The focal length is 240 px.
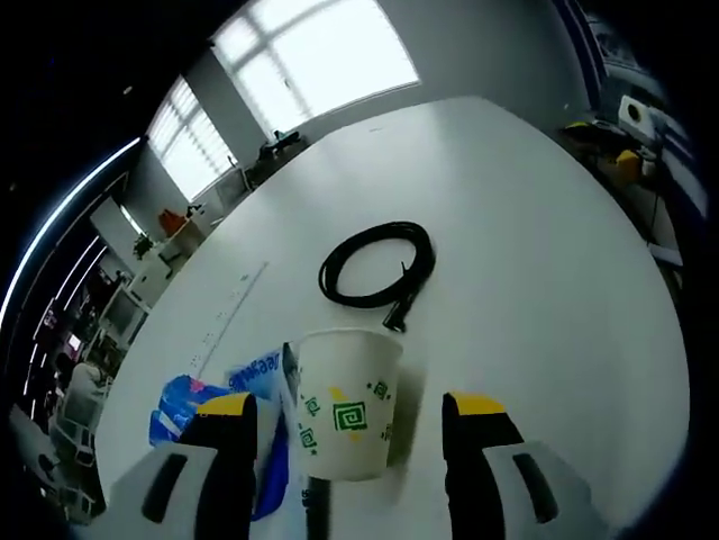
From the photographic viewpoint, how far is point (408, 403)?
156 mm

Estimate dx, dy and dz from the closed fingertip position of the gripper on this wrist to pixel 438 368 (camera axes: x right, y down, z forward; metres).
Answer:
(0.065, 0.013, 0.041)

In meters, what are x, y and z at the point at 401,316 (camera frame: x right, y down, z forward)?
(0.041, 0.029, 0.209)

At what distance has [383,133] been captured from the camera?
2.675 ft

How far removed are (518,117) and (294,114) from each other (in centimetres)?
260.4

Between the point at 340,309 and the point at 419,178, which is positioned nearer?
the point at 340,309

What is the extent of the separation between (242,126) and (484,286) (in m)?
3.555

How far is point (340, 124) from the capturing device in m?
2.122

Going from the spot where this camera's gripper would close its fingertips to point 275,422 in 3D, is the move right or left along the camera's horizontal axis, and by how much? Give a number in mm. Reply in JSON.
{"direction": "left", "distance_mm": 59}

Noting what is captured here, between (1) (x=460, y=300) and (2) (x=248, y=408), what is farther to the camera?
(1) (x=460, y=300)

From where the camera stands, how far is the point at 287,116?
2.269 meters

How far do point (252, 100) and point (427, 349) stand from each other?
343.4 cm

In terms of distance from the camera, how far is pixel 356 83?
1.745 meters

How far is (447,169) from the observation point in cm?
38.2

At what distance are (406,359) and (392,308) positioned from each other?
48 mm

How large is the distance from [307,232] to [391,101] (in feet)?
7.025

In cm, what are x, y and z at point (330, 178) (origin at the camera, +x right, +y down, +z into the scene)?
(-7.0, -29.4, 61.1)

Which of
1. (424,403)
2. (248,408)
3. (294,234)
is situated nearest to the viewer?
(248,408)

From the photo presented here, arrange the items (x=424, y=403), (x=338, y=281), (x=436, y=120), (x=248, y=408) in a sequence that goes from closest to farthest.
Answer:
(x=248, y=408)
(x=424, y=403)
(x=338, y=281)
(x=436, y=120)

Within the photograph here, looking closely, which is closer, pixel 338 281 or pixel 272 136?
pixel 338 281

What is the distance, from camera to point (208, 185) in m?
3.412

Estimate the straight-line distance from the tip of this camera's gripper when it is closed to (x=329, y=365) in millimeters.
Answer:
14

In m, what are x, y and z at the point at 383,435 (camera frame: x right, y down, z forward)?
(0.016, 0.085, 0.114)

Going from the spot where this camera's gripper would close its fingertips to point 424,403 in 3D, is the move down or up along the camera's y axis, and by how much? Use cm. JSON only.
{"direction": "down", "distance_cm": 3.5}

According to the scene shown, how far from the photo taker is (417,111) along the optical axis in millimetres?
1023

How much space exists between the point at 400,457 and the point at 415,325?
0.363ft

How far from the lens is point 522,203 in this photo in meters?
0.243
